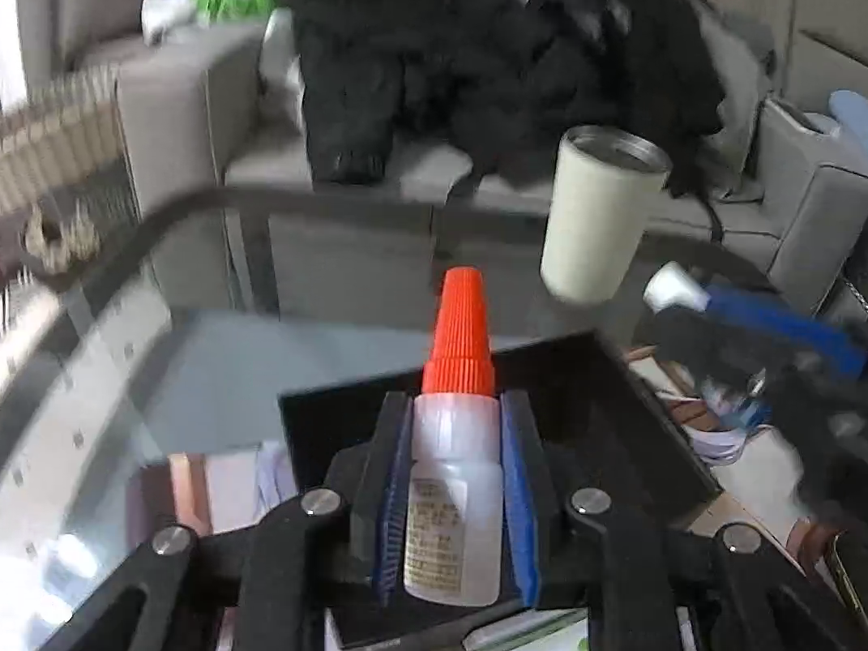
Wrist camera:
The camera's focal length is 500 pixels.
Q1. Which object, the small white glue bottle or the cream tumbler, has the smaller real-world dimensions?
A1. the small white glue bottle

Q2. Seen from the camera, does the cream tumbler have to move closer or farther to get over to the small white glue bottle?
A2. closer

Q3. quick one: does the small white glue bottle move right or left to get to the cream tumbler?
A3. right

